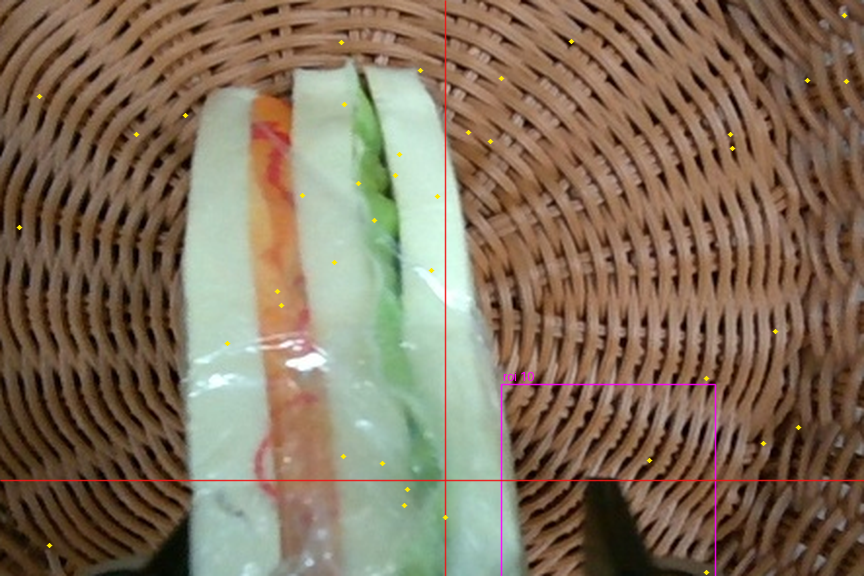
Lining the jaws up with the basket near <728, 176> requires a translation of 7 cm right and 7 cm up.
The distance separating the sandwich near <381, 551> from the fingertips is 6 cm.
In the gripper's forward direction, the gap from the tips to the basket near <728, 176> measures 3 cm.
